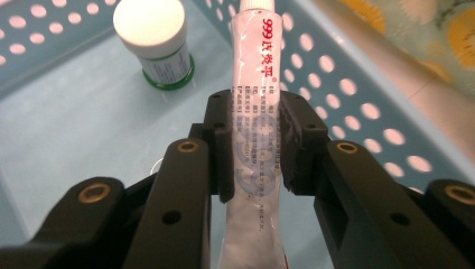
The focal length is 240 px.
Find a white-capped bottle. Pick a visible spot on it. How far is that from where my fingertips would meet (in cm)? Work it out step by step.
Where the fingertips would meet: pixel (248, 124), depth: about 10.8 cm
White-capped bottle: pixel (154, 38), depth: about 13.5 cm
Ahead = object depth - fingertip depth = 13.5 - 10.8 = 2.7 cm
Right of the fingertips: about -5.1 cm
Down from the fingertips: about -4.9 cm
Total distance = sqrt(ahead^2 + right^2 + down^2) = sqrt(2.7^2 + (-5.1)^2 + (-4.9)^2) = 7.6 cm
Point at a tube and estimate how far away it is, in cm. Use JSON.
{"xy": [254, 55], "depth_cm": 8.5}
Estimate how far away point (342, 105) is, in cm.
12.5
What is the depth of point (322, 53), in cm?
11.6
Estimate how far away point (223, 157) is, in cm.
8.2
